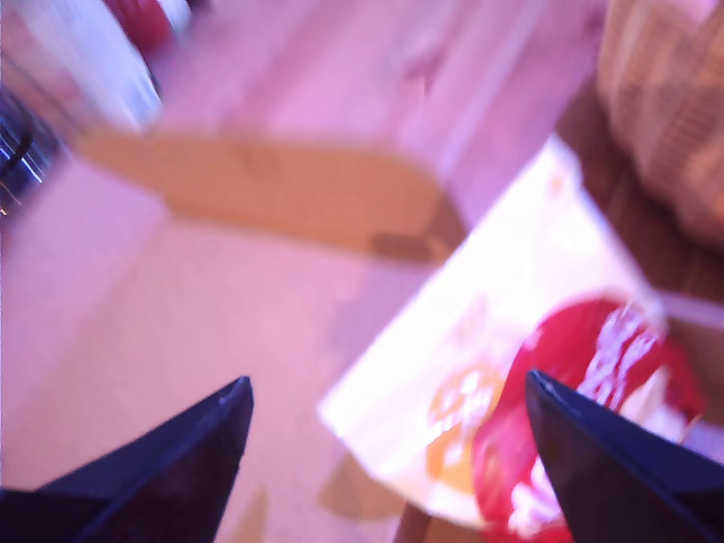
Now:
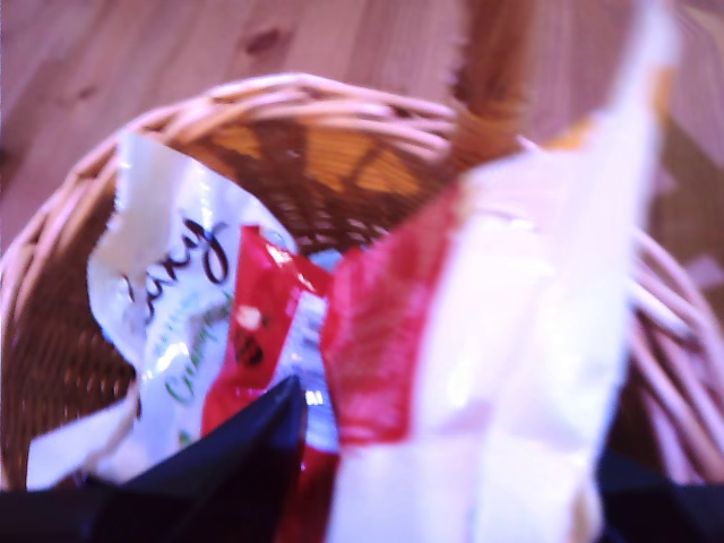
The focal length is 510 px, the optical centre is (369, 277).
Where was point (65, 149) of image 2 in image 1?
out of view
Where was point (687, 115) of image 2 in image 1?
out of view
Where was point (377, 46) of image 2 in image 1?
out of view
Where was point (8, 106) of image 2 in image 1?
out of view
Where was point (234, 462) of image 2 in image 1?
on the gripper
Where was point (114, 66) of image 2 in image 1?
out of view
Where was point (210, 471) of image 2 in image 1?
on the gripper
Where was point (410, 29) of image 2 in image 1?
out of view
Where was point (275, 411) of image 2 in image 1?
on the gripper
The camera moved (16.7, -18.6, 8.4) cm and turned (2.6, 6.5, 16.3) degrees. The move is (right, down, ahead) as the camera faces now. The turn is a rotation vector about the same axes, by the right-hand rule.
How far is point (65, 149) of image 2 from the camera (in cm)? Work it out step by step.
Same point in image 1: out of view, so can't triangulate
Depth by eye ~ 37.2 cm
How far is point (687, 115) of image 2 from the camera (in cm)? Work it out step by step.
Same point in image 1: out of view, so can't triangulate
Depth by eye ~ 26.4 cm
